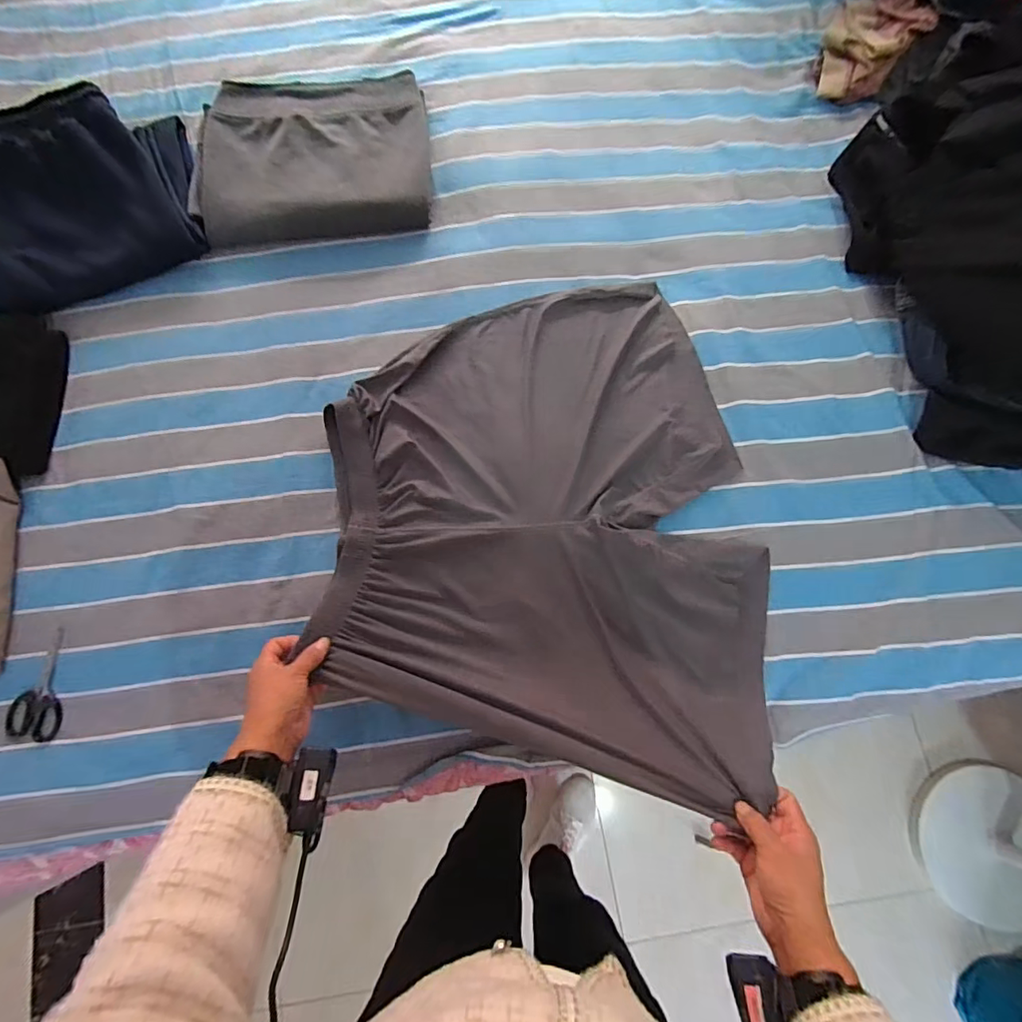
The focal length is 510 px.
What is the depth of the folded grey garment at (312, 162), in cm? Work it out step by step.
Opposite edges: (196, 160), (432, 160)
Physical span ~ 34.9 cm
Apparent span = 432 - 196 = 236 px
Depth = focal length * physical span / apparent span = 510 * 34.9 / 236 = 75.4 cm
